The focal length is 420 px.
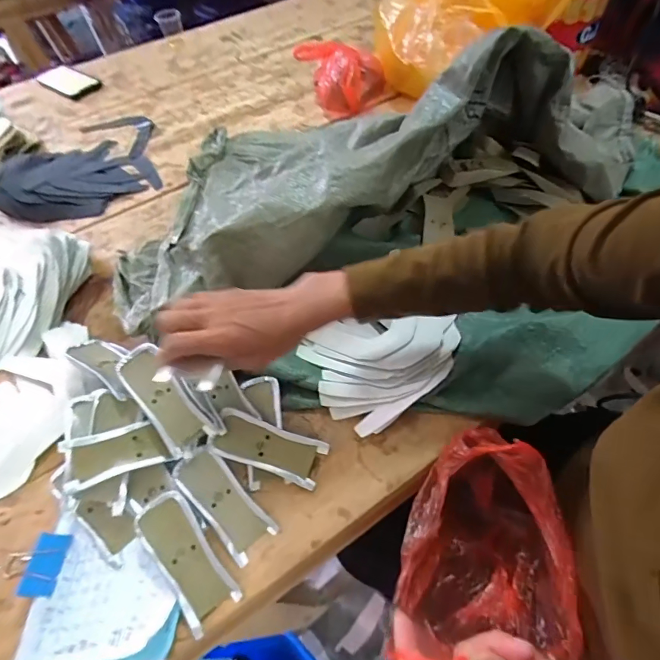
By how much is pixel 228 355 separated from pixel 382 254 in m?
0.26

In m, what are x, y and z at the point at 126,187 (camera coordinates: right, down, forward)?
(-0.348, -0.245, 0.745)

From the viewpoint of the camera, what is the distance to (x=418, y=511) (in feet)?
1.31

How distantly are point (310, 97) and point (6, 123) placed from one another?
1.883 ft

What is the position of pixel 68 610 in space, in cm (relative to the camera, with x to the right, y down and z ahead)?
(-23.4, 25.2, 38.9)

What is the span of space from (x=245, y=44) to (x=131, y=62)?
10.35 inches

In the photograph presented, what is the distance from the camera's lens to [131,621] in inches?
14.80

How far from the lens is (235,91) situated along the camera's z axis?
91.2 centimetres

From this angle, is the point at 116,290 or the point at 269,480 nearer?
the point at 269,480

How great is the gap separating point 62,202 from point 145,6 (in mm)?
2055

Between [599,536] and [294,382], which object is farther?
[294,382]

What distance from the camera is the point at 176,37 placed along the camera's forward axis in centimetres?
107.6

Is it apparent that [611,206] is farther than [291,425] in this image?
No

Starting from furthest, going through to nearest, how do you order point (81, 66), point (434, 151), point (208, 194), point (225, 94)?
point (81, 66) > point (225, 94) > point (208, 194) > point (434, 151)

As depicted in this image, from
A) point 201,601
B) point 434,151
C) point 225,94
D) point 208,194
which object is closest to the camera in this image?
point 201,601

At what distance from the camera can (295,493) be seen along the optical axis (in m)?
0.42

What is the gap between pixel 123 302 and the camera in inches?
21.93

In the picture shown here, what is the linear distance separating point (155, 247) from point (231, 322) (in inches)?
11.40

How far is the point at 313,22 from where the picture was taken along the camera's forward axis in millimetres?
1055

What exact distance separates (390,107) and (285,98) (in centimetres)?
22.5

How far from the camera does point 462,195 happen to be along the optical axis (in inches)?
23.86

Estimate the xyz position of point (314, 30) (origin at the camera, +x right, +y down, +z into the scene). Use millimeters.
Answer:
(-35, -749, 1052)

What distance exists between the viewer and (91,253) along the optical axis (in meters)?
0.65
